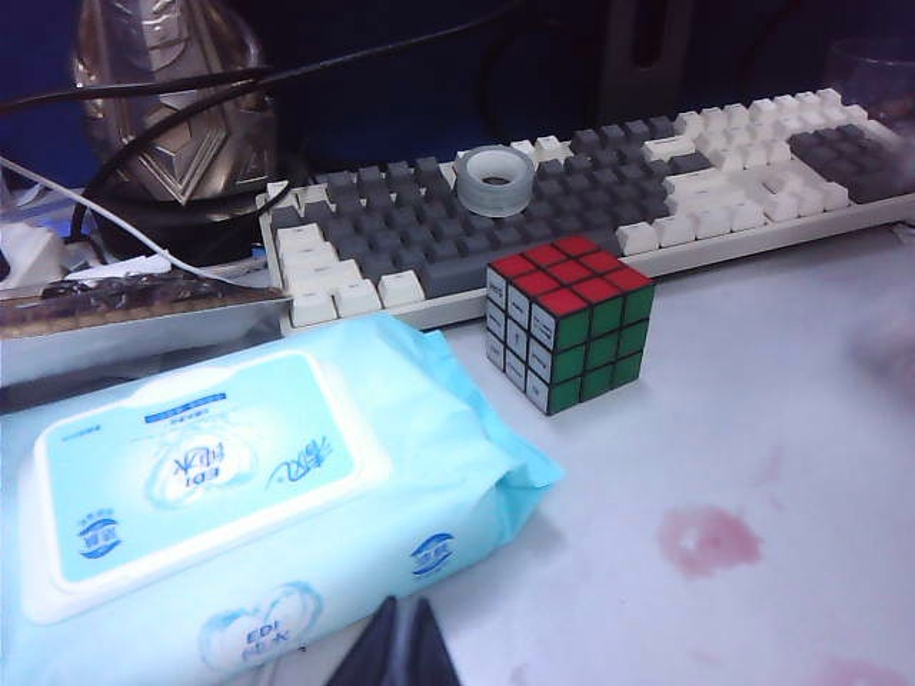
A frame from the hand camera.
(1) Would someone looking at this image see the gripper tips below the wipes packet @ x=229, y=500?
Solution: yes
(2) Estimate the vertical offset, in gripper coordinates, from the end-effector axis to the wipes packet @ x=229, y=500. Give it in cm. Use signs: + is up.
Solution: -6.1
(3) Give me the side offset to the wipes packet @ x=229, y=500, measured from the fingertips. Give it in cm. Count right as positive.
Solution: -6.6
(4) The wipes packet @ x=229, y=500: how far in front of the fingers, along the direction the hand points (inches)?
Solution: 3.4
